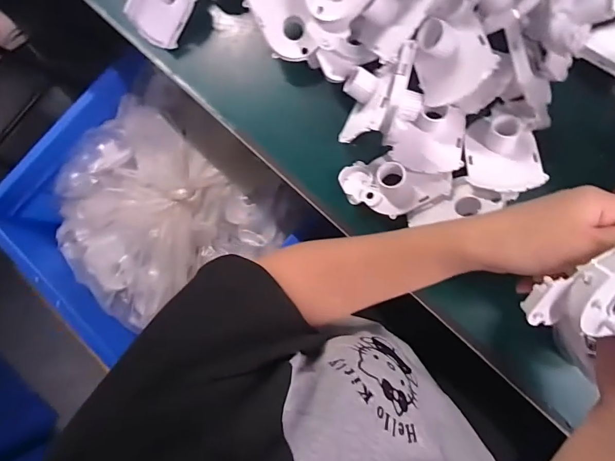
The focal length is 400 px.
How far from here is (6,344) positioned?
1182 mm

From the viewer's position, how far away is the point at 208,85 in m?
0.465

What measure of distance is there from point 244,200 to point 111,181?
242 millimetres

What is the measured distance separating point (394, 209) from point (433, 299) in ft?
0.333

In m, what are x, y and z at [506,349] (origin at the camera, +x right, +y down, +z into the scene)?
(0.192, 0.115, 0.391)

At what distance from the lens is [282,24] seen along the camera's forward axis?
0.419 m

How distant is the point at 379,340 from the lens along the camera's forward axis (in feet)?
1.118

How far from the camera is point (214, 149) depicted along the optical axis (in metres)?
0.635

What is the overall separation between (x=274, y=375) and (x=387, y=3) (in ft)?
1.108

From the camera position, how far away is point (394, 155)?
403mm

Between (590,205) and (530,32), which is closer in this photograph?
(590,205)

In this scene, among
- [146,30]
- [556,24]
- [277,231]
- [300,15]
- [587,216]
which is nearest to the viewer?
[587,216]

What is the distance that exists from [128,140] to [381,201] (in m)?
0.469

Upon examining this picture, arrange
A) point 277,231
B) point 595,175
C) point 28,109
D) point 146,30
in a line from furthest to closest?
1. point 28,109
2. point 277,231
3. point 146,30
4. point 595,175

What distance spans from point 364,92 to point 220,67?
178mm

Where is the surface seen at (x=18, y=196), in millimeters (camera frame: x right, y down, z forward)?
(-469, -56, 656)

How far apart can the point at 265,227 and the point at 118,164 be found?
266mm

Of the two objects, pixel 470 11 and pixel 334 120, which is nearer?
pixel 470 11

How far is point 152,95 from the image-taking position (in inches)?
25.98

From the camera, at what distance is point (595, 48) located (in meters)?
0.399

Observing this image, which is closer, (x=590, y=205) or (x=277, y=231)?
(x=590, y=205)

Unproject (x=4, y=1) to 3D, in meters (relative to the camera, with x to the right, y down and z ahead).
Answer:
(-0.775, -0.585, 1.035)

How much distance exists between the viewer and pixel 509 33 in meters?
0.363
